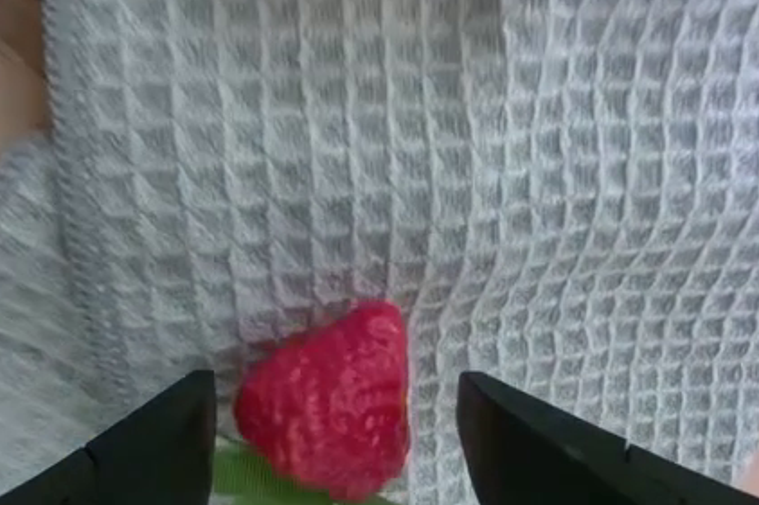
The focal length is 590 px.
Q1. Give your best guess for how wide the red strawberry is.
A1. approx. 3.3 centimeters

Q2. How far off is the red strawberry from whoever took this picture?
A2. approx. 11.3 centimeters

